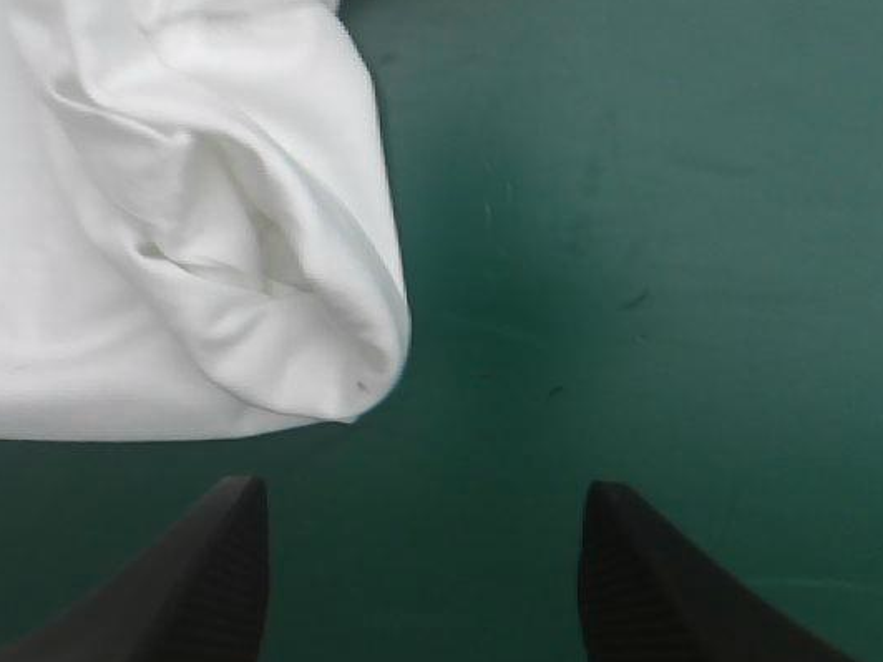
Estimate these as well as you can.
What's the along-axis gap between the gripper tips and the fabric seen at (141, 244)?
Approximately 8.0 centimetres.

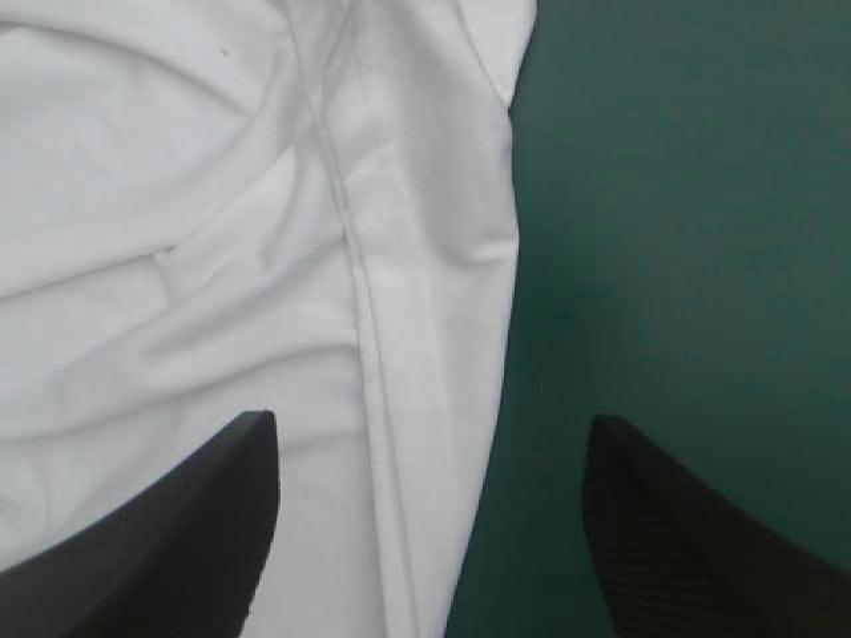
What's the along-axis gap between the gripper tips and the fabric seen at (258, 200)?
Approximately 14.1 centimetres.

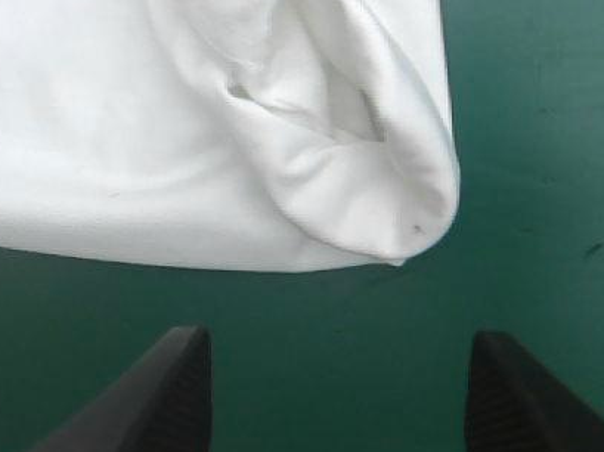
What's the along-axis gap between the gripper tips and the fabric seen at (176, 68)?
Approximately 9.2 centimetres.

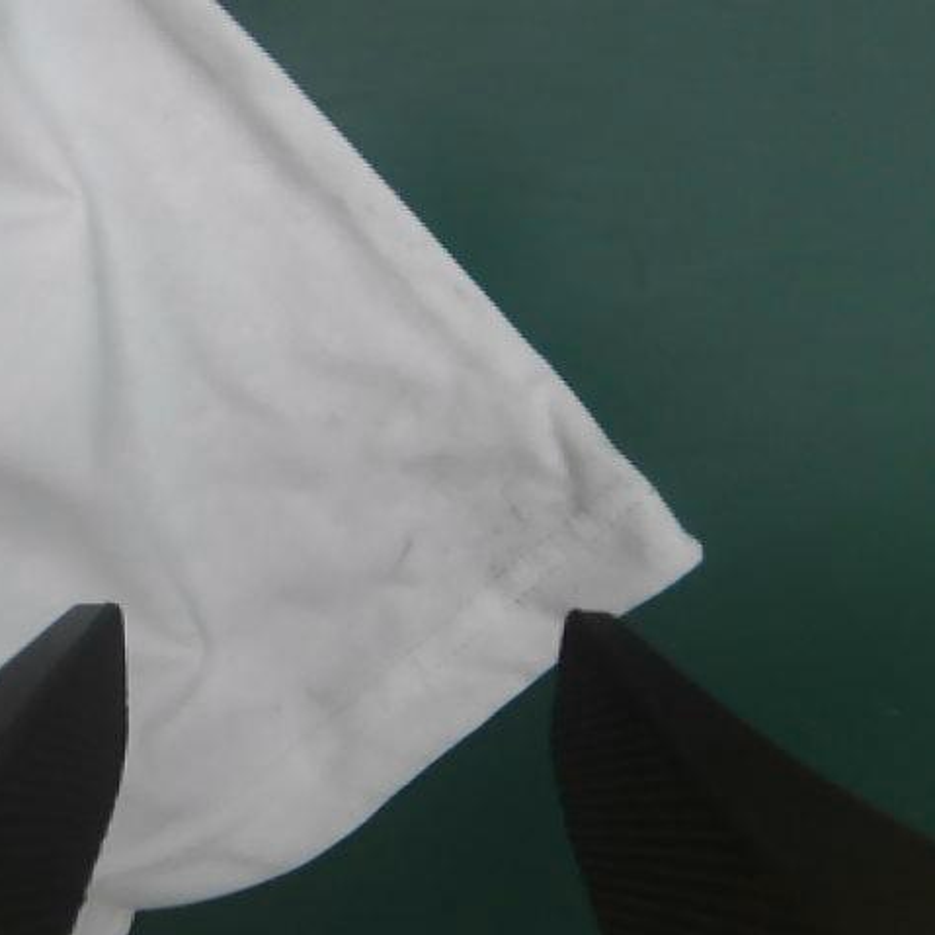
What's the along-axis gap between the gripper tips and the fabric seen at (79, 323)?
Approximately 9.0 centimetres.

